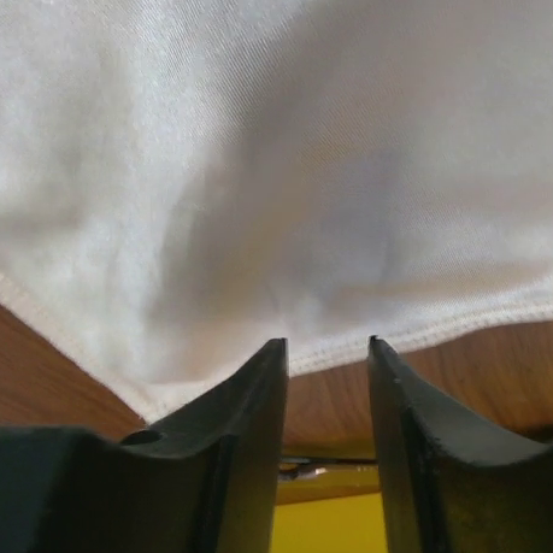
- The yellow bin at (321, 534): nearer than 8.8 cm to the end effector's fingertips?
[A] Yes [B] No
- B
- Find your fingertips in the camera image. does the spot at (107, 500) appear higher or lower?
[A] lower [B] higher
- A
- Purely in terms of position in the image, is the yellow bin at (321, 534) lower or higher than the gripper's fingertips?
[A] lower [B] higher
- A
